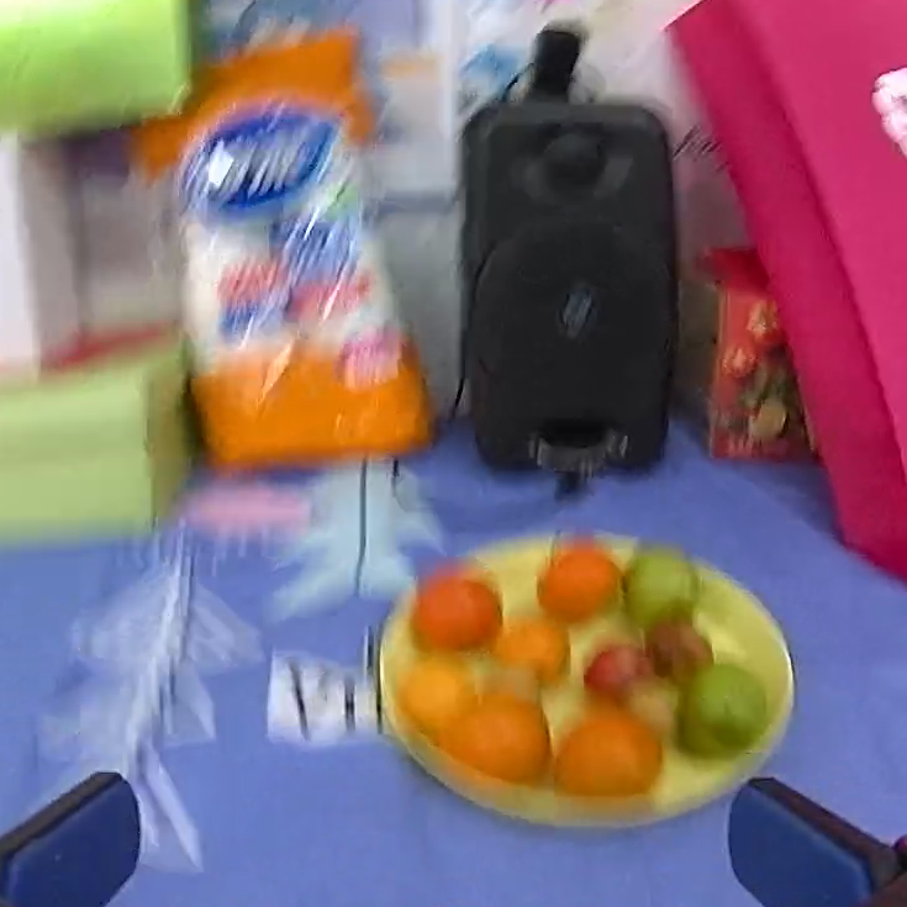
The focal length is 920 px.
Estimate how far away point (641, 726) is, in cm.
32.5
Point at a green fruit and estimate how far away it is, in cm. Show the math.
Pixel: (721, 707)
Endpoints: (723, 663), (723, 758)
Size in the image = 758 - 663 = 95 px
Physical size ≈ 3.7 cm
Distance from the camera = focal length * physical size / size in the image = 920 * 3.7 / 95 = 35.8 cm
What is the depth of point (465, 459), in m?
0.585
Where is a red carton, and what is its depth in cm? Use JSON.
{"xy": [736, 368], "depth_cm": 53.7}
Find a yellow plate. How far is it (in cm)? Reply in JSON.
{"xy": [742, 629], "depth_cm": 40.8}
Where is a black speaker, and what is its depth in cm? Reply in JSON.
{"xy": [570, 206], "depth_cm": 48.1}
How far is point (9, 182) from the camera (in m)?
0.463
